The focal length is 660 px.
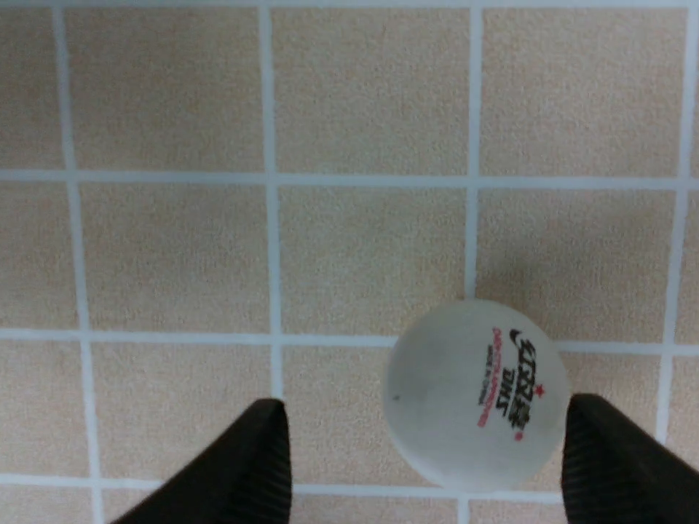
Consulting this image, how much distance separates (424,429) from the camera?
0.126 metres

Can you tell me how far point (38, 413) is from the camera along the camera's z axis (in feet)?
0.576

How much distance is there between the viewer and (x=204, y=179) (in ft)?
0.525

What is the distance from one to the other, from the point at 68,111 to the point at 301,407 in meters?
0.089

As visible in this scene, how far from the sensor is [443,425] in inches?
4.87

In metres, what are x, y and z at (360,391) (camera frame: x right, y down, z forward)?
(0.003, 0.032, 0.164)

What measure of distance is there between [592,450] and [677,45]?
0.095 metres

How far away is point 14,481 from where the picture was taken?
0.180 meters

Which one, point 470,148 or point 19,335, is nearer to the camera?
point 470,148

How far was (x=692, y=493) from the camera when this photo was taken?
78mm

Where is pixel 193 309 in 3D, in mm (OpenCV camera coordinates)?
(-38, 12, 166)

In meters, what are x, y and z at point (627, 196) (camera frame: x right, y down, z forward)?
(0.064, -0.015, 0.148)

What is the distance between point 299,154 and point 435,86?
0.035 meters

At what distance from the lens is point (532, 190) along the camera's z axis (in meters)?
0.151

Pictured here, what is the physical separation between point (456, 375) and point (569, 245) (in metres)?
0.049

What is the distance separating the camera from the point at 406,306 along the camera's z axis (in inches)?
6.25

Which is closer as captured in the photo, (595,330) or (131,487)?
(595,330)

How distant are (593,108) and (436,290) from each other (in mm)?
55

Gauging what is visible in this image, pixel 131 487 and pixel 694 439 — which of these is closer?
pixel 694 439

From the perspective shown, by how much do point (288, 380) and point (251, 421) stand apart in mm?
60

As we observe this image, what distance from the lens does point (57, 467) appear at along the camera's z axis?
0.177 m
